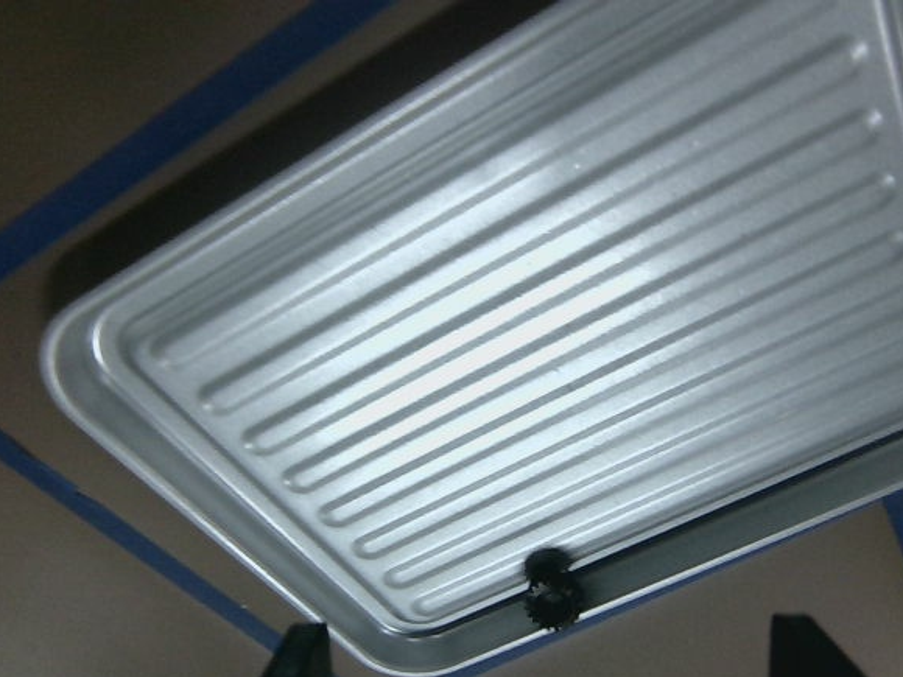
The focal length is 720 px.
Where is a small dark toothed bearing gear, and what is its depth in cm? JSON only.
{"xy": [553, 599], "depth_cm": 26.7}
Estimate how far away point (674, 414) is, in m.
0.242
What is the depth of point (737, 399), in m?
0.241
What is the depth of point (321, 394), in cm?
22.5
